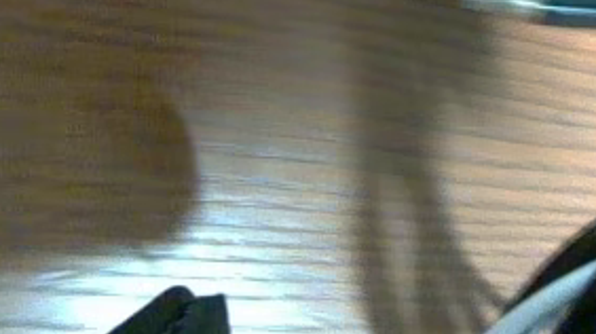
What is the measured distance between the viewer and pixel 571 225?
0.458 ft

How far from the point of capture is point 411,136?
12.3cm

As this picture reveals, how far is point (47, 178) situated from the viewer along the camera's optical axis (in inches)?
4.27

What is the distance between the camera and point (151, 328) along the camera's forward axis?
0.088 m

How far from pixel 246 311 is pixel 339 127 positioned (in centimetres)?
3.5

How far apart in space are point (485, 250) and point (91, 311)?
0.071 metres

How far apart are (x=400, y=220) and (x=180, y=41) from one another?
0.051 metres

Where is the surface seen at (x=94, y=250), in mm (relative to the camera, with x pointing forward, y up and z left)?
(114, -12, 30)

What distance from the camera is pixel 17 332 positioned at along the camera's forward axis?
0.376 feet

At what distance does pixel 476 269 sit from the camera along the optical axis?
0.136 metres

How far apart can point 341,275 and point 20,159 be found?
0.056 m

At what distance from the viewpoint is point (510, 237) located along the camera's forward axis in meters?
0.136

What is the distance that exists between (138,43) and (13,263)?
1.47 inches

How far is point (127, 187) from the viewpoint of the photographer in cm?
11.2

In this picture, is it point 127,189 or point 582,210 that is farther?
point 582,210

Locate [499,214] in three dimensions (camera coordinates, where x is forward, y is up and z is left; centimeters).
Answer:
(13.3, -0.9, -4.0)

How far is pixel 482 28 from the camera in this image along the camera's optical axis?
12.0 centimetres

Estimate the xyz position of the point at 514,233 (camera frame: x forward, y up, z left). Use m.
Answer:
(0.136, -0.014, -0.044)

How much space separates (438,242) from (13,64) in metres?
0.078
